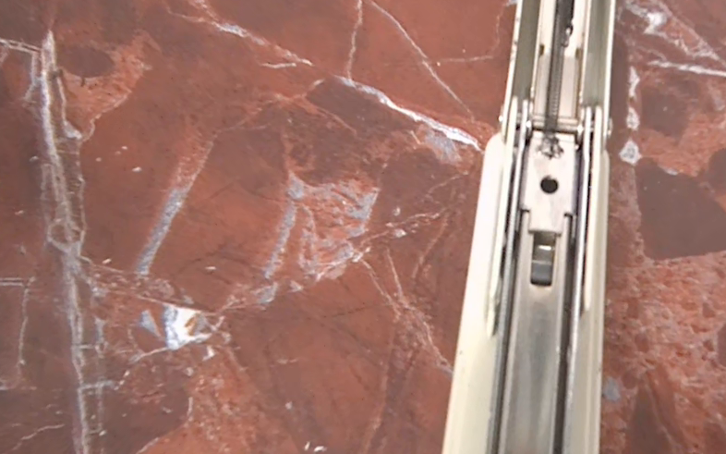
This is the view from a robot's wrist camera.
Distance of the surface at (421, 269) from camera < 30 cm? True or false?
True

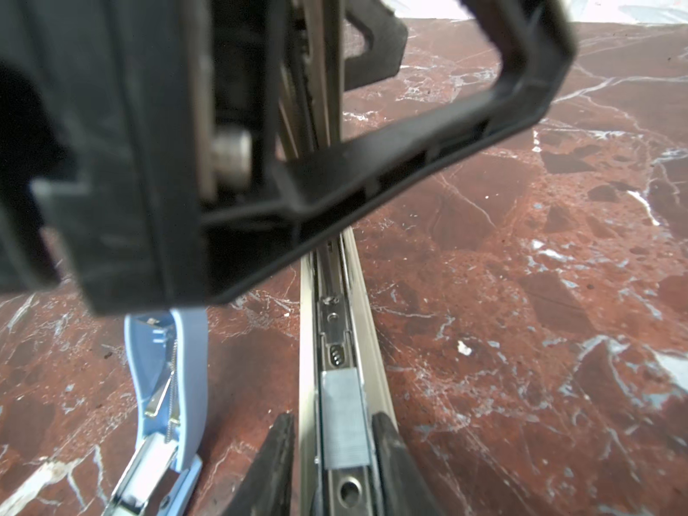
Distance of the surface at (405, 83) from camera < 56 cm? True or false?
True

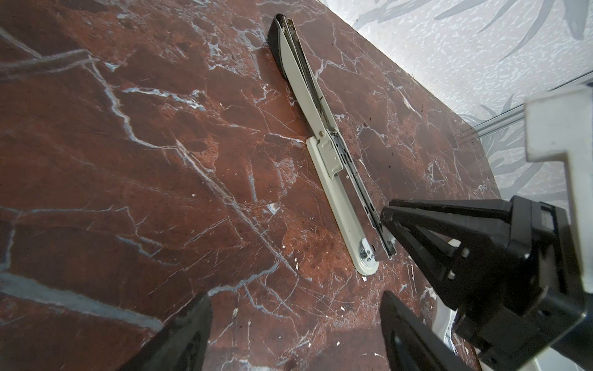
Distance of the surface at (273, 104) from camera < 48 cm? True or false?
True

